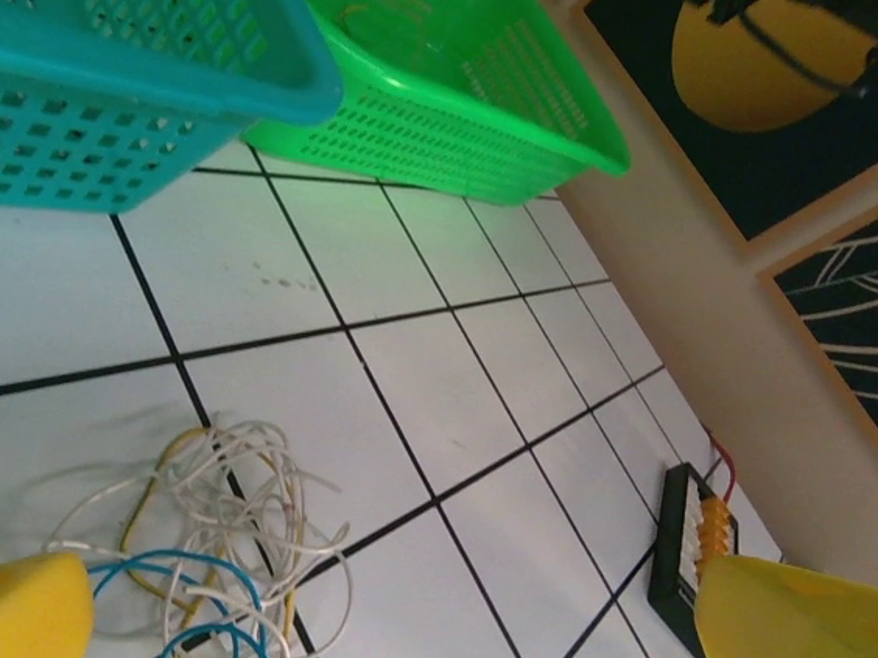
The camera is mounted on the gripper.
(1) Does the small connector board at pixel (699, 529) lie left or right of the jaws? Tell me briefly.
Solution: Right, as far as I can tell.
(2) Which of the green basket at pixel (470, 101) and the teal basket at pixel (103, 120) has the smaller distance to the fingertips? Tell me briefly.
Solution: The nearer one: the teal basket.
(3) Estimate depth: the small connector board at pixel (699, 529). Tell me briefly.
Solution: Estimated at 17.0 inches.
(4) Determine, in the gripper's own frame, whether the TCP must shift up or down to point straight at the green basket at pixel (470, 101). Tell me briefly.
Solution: You'd move up.
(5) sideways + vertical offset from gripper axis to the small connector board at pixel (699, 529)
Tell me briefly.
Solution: Move 8.7 inches to the right and 8.9 inches down.
